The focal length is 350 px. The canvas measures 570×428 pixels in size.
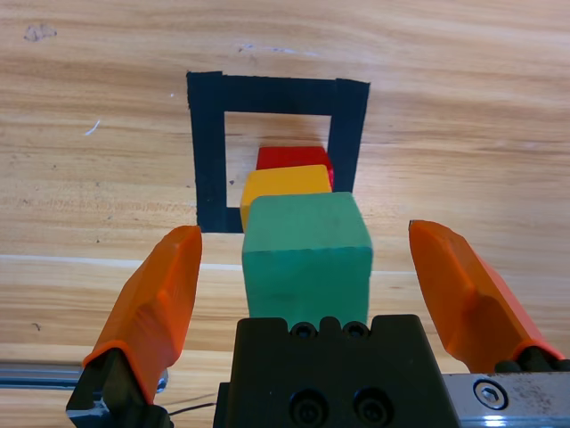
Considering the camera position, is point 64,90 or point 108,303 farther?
point 108,303

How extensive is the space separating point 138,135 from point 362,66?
13.6cm

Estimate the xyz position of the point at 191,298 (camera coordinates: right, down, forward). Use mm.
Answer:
(-32, 28, 119)

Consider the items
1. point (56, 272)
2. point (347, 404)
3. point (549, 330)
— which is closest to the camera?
point (347, 404)

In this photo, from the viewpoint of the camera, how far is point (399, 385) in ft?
0.214

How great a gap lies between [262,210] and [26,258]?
0.723 feet

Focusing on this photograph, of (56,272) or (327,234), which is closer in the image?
(327,234)

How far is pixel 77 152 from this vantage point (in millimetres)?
214

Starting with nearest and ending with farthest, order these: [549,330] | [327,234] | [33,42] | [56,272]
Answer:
1. [327,234]
2. [33,42]
3. [56,272]
4. [549,330]

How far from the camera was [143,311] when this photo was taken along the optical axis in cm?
9.2

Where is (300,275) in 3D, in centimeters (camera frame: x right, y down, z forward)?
(0.5, 1.9, 11.4)

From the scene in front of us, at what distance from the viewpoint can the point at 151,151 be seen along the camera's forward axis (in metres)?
0.214

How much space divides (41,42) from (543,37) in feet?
0.880

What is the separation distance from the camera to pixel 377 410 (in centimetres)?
6.5

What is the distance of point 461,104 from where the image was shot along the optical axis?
20.2cm

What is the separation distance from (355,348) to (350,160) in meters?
0.160

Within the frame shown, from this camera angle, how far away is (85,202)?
0.757ft

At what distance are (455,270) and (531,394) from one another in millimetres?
41

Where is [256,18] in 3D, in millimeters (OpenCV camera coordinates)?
(-15, -103, 181)

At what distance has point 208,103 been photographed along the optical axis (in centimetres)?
20.1

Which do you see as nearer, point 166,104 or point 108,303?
point 166,104

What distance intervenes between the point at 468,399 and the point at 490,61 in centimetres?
18.9

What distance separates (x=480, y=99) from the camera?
0.201 meters
